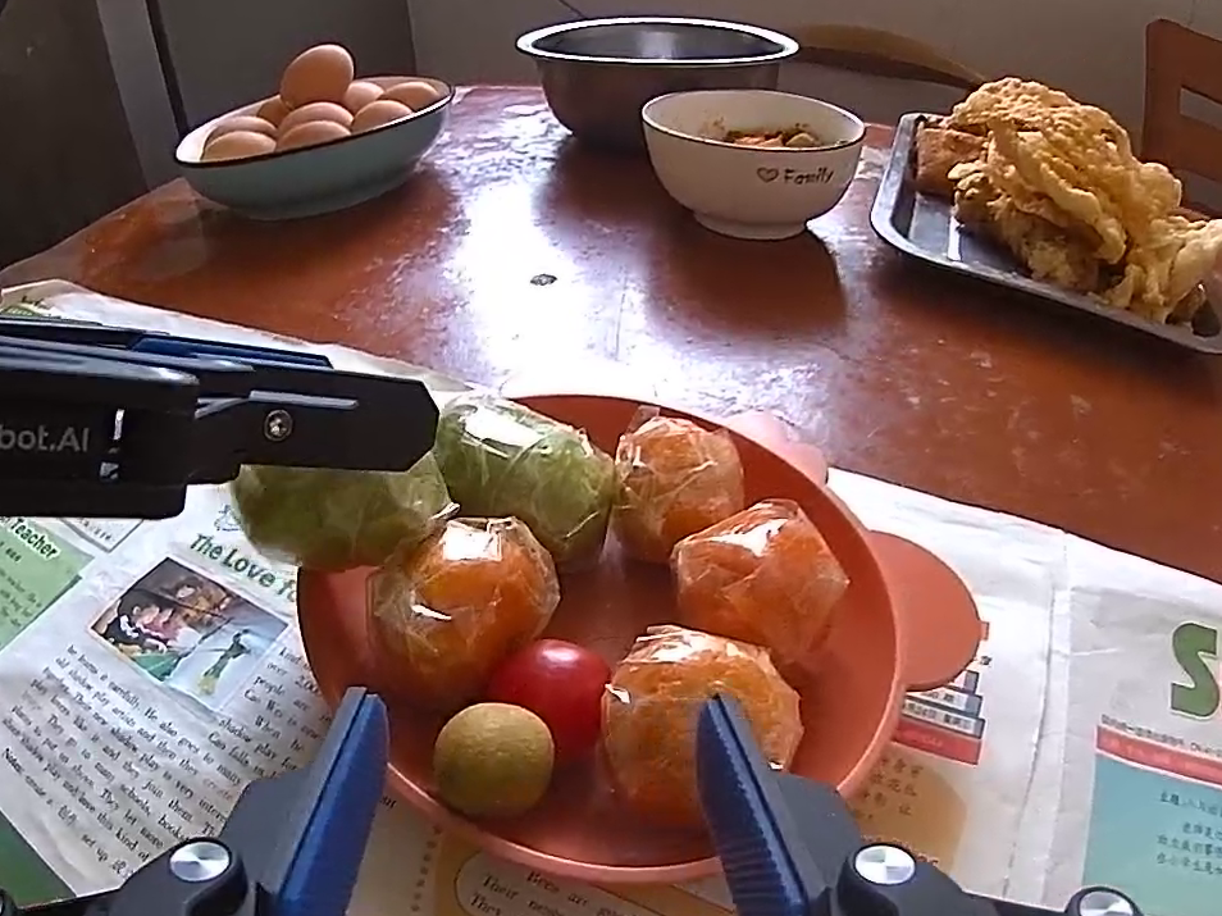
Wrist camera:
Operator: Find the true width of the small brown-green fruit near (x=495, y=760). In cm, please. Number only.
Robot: 2.4
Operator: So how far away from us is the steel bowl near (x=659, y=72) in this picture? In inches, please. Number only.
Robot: 15.7
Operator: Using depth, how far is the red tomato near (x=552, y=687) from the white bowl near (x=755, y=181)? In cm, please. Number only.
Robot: 26.7
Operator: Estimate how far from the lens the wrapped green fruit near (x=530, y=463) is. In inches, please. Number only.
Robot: 7.8
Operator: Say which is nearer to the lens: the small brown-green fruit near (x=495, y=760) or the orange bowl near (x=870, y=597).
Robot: small brown-green fruit
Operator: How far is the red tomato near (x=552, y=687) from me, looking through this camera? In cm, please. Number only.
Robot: 16.5
